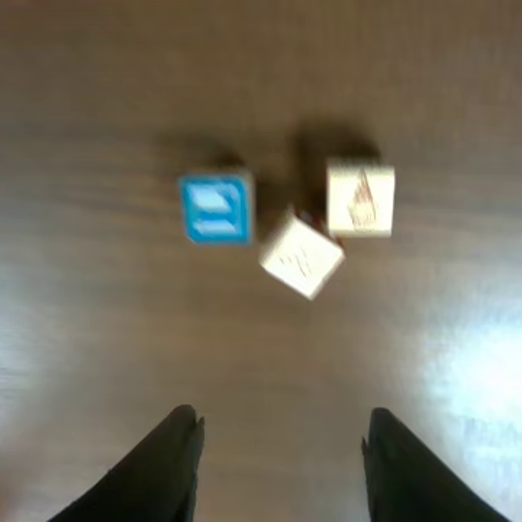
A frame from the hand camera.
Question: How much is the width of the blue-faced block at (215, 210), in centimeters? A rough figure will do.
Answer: 3 centimeters

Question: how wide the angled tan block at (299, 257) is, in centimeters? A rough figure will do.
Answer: 4 centimeters

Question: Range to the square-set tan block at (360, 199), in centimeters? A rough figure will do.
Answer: 23 centimeters

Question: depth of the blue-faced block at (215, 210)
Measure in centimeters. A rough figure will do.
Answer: 23 centimeters

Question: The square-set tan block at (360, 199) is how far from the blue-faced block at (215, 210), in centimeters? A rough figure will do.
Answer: 7 centimeters

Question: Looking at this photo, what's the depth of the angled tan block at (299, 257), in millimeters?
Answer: 237 millimeters

